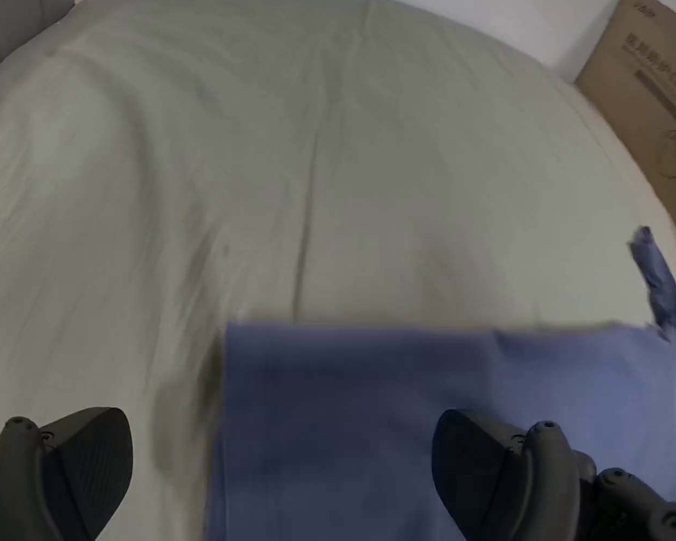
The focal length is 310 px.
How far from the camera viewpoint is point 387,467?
117mm

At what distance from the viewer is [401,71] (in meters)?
0.295

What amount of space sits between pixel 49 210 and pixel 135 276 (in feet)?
0.274

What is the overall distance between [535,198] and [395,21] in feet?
1.366

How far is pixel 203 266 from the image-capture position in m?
0.136

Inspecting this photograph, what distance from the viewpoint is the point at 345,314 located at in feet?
0.469

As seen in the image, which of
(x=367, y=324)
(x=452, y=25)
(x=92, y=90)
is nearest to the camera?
(x=367, y=324)

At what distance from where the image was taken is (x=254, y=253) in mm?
146

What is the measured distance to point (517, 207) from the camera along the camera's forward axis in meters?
0.222

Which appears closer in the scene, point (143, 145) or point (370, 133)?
point (143, 145)

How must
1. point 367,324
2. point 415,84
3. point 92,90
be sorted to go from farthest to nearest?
point 415,84 > point 92,90 > point 367,324

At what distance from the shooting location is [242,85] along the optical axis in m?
0.215

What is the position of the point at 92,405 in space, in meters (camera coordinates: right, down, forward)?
(-0.101, 0.059, 0.093)

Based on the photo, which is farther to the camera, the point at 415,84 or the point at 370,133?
the point at 415,84

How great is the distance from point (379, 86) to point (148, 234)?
0.245 m

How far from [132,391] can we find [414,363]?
12.7cm

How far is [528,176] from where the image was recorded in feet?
0.831

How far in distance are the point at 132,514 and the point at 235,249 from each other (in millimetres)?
132

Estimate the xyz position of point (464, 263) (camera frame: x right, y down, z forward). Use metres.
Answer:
(0.077, -0.004, 0.177)

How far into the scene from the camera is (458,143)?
24.2cm

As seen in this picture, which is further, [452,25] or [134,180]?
[452,25]

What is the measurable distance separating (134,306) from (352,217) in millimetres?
123

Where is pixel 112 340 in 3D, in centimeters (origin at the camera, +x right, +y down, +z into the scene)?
(-9.8, 3.2, 10.8)
